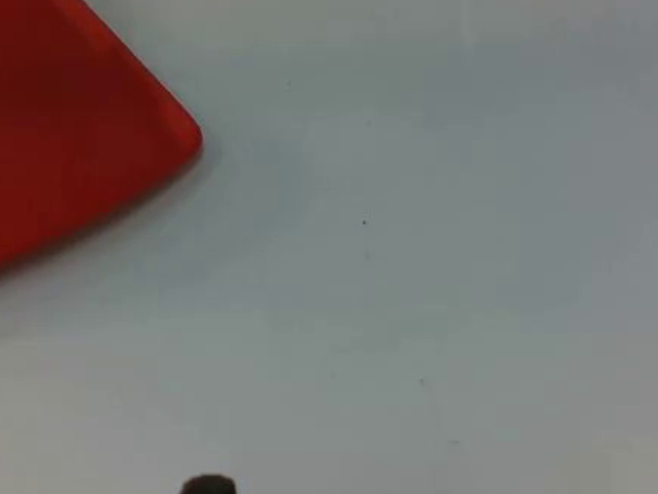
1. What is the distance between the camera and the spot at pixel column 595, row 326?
about 48.0 centimeters
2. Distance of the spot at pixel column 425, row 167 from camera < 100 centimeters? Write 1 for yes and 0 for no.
1
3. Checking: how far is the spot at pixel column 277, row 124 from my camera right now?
about 58.9 centimeters
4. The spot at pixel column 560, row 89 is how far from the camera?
about 61.0 centimeters
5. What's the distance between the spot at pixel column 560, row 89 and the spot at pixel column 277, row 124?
about 18.4 centimeters
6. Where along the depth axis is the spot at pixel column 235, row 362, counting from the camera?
about 46.4 centimeters
